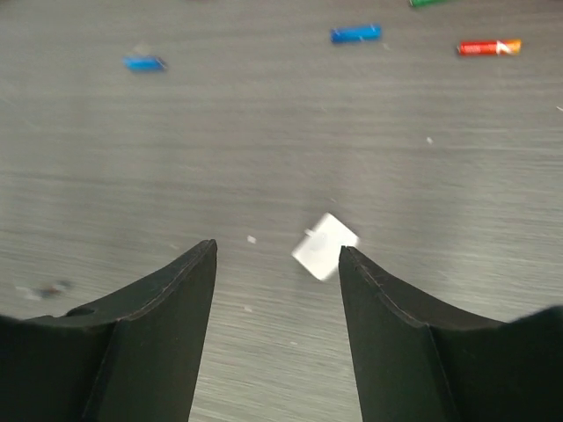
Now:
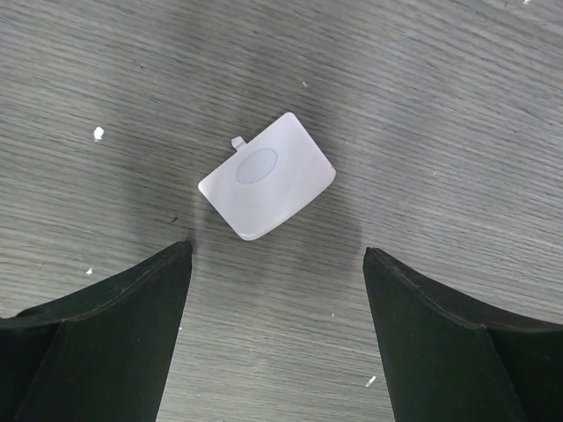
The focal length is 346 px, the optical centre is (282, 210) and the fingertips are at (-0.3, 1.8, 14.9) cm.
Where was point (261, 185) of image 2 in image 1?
[322, 250]
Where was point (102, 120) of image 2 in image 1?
[250, 233]
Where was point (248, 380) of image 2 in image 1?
[339, 383]
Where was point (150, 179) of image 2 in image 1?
[270, 256]
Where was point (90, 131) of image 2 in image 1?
[245, 238]
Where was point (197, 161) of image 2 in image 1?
[290, 243]
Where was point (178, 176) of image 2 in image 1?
[281, 252]
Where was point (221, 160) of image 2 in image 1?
[300, 240]
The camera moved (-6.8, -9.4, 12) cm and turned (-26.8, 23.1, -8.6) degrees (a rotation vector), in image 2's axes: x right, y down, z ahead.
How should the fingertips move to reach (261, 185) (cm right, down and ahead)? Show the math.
Match in image 1: (322, 250)
Lens distortion: small
With the camera's turn undone = (322, 250) rotated by (26.8, -23.1, 8.6) degrees = (182, 74)
Disparity in y = 74 - 185 = -111 px
Pixels from centre = 74 - 210 = -136 px
Depth = (focal length × move down - pixels from centre × move ahead) / disparity = (346 × (-9.4) - (-136) × 12) / (-111) = (-3252.4 - (-1632)) / (-111) = -1620.4 / (-111) = 14.6 cm
Right of the camera = (x - centre x) × depth / focal length = (261 - 282) × 14.6 / 346 = -0.9 cm
Down from the camera = (y - centre y) × depth / focal length = (185 - 210) × 14.6 / 346 = -1.1 cm
From the fingertips = (right, down, depth) - fingertips = (-0.9, -1.1, 14.6) - (-0.3, 1.8, 14.9) = (-0.6, -2.9, -0.3) cm
Between the fingers? no
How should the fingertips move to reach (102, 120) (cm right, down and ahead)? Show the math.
Match in image 1: (250, 233)
Lens distortion: small
With the camera's turn undone = (250, 233) rotated by (26.8, -23.1, 8.6) degrees = (92, 33)
Disparity in y = 33 - 120 = -87 px
Pixels from centre = 33 - 210 = -177 px
Depth = (focal length × move down - pixels from centre × move ahead) / disparity = (346 × (-9.4) - (-177) × 12) / (-87) = (-3252.4 - (-2124)) / (-87) = -1128.4 / (-87) = 13.0 cm
Right of the camera = (x - centre x) × depth / focal length = (102 - 282) × 13.0 / 346 = -6.8 cm
Down from the camera = (y - centre y) × depth / focal length = (120 - 210) × 13.0 / 346 = -3.4 cm
From the fingertips = (right, down, depth) - fingertips = (-6.8, -3.4, 13.0) - (-0.3, 1.8, 14.9) = (-6.5, -5.2, -1.9) cm
Between the fingers? no
